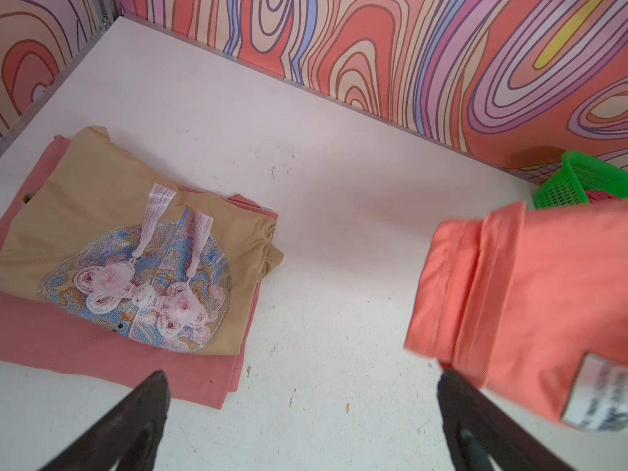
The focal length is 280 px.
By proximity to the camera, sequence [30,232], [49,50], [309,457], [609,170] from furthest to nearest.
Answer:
[609,170] > [49,50] > [309,457] > [30,232]

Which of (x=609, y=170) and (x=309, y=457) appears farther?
(x=609, y=170)

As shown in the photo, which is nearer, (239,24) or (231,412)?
(231,412)

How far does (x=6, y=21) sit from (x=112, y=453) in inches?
20.15

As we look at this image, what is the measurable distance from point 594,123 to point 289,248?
0.682 m

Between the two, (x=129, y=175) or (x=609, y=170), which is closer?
(x=129, y=175)

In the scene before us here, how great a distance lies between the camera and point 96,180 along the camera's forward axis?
0.866ft

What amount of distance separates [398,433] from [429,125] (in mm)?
554

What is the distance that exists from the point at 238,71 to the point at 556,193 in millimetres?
672

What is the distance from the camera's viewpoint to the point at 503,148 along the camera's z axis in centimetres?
65.4

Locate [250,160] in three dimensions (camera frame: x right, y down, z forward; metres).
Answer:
(-0.099, -0.109, 0.420)

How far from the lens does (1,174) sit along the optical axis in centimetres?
29.4

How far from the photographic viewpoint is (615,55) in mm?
485

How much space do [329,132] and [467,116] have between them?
31.5 centimetres

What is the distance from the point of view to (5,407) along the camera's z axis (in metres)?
0.227

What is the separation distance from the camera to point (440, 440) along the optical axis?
34.7cm

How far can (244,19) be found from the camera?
47.8 cm

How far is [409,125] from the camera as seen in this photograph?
2.054ft

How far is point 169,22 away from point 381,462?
0.713 meters

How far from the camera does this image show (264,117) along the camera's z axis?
46.8cm

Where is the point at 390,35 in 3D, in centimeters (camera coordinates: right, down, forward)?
(13.3, -33.0, 48.6)

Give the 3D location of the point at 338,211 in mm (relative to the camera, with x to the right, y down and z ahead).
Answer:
(38, -36, 438)

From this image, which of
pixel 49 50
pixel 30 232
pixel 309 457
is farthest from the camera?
pixel 49 50
